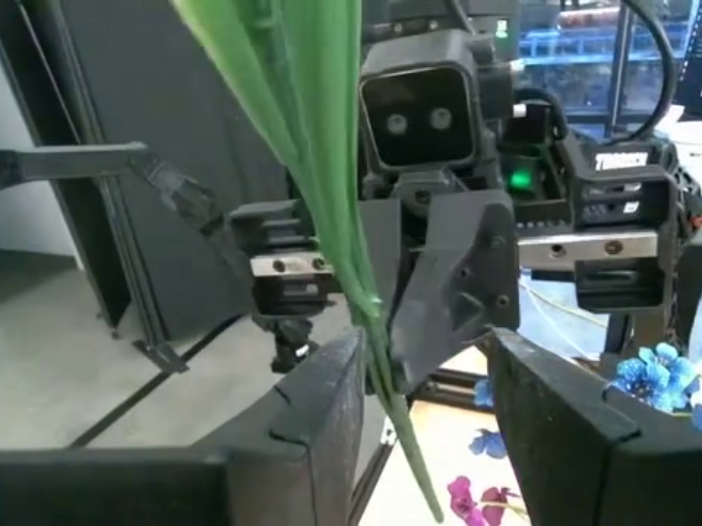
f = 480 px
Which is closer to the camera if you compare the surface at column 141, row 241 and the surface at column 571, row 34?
the surface at column 141, row 241

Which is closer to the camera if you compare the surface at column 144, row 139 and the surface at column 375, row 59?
the surface at column 375, row 59

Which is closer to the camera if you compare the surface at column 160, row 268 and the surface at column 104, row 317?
the surface at column 160, row 268

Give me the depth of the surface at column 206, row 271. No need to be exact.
roughly 260 centimetres

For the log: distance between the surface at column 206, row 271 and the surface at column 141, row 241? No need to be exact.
roughly 38 centimetres

